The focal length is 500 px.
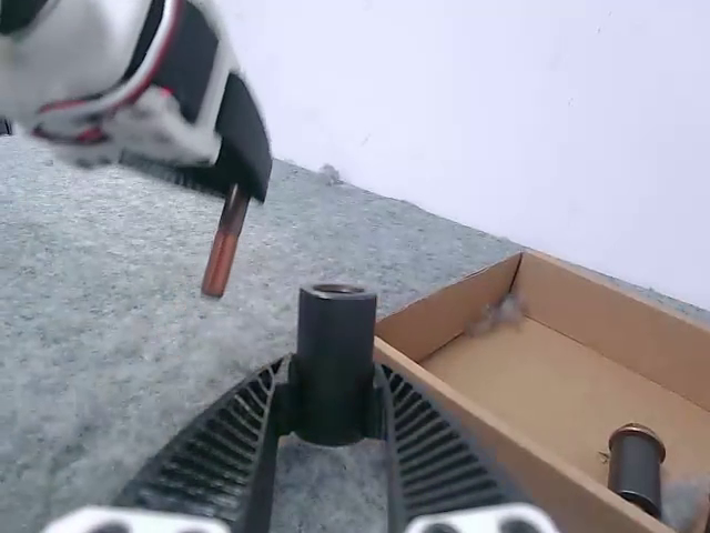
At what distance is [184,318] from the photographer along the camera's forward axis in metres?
0.282

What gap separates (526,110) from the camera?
420 millimetres

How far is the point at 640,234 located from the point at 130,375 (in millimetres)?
373

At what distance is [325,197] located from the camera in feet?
1.637

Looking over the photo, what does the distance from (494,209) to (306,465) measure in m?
0.326

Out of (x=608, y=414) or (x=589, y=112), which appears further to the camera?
(x=589, y=112)

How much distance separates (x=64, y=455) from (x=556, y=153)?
0.391 m

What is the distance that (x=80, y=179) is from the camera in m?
0.451

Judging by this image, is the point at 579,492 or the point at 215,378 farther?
the point at 215,378

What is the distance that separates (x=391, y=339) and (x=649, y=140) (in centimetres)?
27.3

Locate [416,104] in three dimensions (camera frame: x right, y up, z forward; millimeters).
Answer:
(48, 155, 478)

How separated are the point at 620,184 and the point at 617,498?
0.303 meters

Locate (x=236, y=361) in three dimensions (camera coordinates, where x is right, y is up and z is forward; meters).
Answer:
(-0.066, -0.048, 0.254)

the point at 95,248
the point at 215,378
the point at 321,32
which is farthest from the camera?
the point at 321,32

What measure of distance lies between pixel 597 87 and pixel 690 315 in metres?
0.186

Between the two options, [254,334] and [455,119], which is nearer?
[254,334]

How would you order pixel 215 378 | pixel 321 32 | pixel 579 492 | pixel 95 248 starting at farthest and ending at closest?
pixel 321 32 → pixel 95 248 → pixel 215 378 → pixel 579 492

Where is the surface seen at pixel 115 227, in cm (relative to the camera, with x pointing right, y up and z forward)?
(-18.6, 3.0, 37.4)

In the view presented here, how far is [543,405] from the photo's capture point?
0.822 ft

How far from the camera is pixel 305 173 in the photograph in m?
0.562

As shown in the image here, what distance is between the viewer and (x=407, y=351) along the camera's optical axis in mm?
257

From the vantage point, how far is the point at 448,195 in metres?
0.485

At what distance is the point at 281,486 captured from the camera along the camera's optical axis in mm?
190
